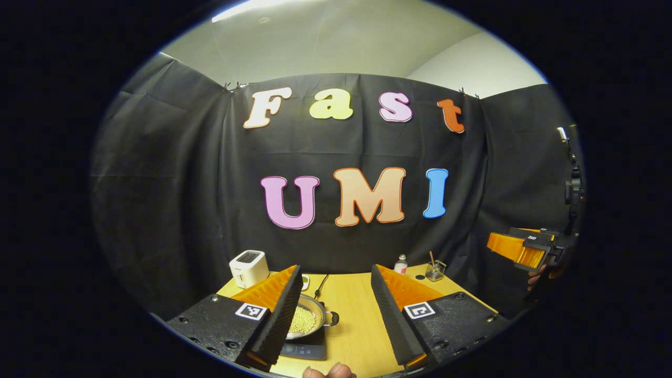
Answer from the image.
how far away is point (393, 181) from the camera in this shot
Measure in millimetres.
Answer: 762 millimetres
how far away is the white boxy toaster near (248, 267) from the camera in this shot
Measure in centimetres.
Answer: 56.2 centimetres
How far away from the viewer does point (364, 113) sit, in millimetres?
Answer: 757 millimetres
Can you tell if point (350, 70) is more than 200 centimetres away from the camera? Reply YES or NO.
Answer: NO
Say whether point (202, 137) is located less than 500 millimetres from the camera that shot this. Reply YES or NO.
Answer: NO
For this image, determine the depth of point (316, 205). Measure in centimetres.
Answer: 77.0 centimetres
